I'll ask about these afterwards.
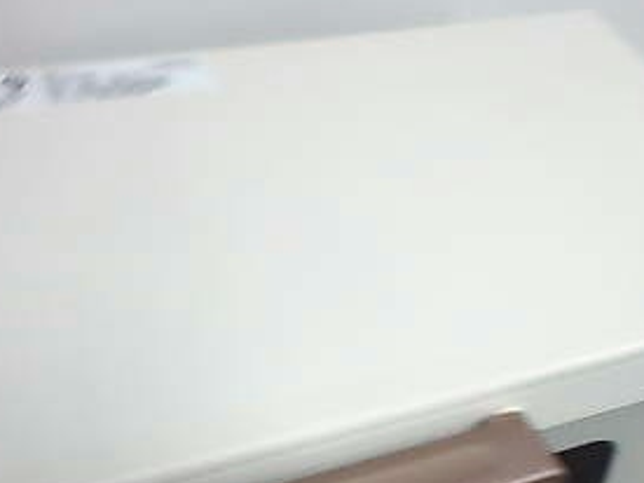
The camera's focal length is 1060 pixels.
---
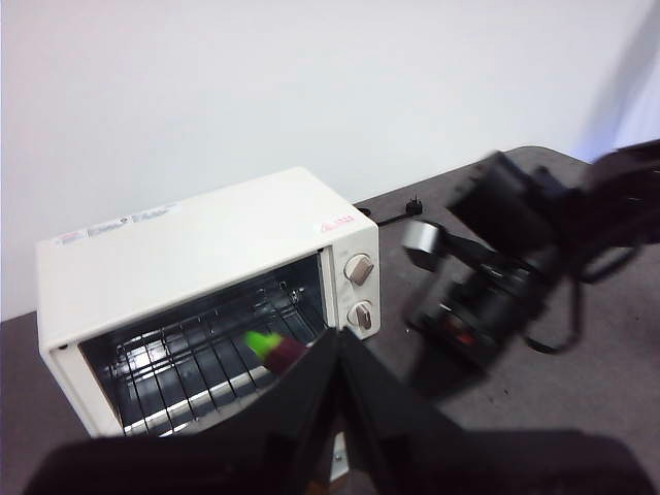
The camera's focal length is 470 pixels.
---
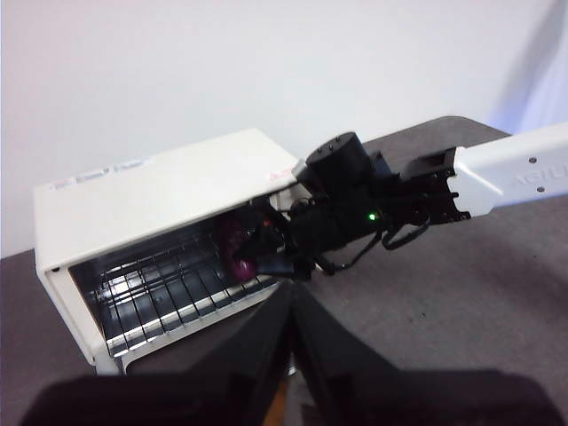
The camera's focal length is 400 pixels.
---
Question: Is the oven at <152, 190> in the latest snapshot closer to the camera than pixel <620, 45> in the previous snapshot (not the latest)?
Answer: yep

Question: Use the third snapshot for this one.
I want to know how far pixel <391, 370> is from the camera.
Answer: 7.6 centimetres

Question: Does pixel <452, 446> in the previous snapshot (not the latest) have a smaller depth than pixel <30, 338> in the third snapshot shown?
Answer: yep

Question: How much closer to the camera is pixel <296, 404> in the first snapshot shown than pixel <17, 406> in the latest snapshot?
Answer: 24.2 centimetres

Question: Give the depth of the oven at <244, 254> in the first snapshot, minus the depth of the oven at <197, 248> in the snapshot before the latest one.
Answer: -18.4 centimetres

